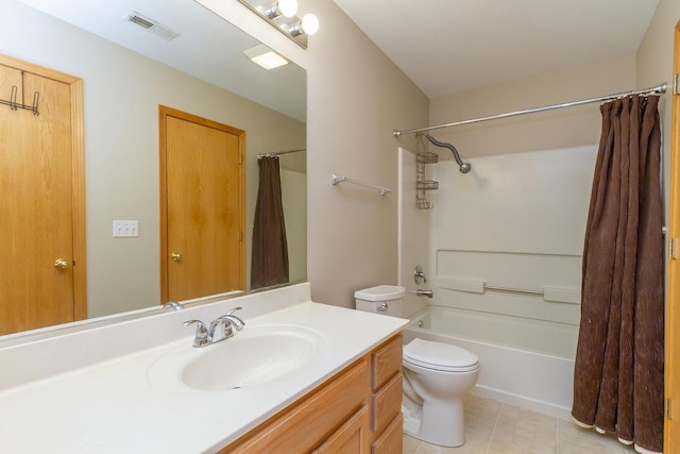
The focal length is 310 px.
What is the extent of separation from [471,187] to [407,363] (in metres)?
1.77

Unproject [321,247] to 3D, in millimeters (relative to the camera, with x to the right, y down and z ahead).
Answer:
(-100, 108, 1676)

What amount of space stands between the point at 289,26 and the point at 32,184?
120 cm

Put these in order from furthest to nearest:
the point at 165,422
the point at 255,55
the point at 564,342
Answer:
the point at 564,342 > the point at 255,55 > the point at 165,422

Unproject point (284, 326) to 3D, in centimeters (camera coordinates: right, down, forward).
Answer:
(-21, 38, 118)

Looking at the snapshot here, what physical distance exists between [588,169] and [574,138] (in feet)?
0.87

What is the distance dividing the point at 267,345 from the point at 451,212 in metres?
2.29

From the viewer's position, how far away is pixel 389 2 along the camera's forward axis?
5.72 feet

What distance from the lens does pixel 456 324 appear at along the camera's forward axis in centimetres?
283

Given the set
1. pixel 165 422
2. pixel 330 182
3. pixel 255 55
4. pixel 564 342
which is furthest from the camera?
pixel 564 342

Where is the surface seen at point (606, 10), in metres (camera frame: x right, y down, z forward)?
(1.53, -1.24, 1.79)

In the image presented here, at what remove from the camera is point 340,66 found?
1819mm

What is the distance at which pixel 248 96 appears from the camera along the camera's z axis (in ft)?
4.38

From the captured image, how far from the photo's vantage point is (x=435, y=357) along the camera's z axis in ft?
5.47

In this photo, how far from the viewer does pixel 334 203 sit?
5.77ft

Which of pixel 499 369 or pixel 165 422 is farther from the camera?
pixel 499 369

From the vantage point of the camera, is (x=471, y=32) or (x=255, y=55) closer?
(x=255, y=55)

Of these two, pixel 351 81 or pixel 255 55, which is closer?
pixel 255 55

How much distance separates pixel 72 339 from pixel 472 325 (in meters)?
2.77

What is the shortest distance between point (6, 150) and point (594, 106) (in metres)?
3.23

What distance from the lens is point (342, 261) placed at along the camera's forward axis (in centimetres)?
184

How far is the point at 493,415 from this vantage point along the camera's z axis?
1.92 meters

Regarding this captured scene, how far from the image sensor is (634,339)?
5.20ft
